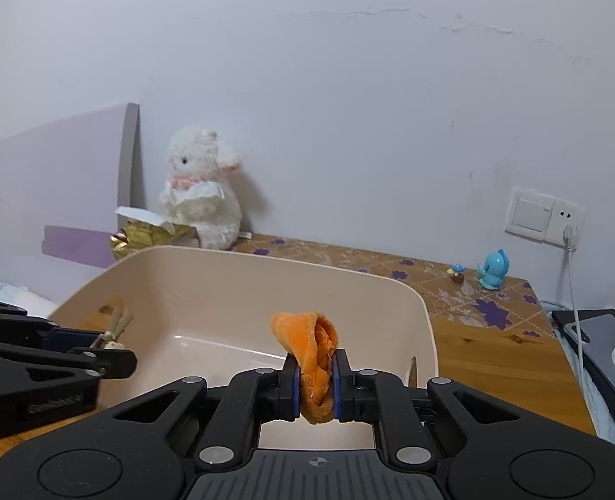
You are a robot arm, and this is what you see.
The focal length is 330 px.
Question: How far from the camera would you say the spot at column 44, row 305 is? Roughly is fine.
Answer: 79 centimeters.

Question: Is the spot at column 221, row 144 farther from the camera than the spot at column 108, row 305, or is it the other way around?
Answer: The spot at column 221, row 144.

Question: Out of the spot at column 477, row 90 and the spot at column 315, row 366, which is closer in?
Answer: The spot at column 315, row 366.

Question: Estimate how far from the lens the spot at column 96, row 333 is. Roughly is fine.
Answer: 18 centimeters.

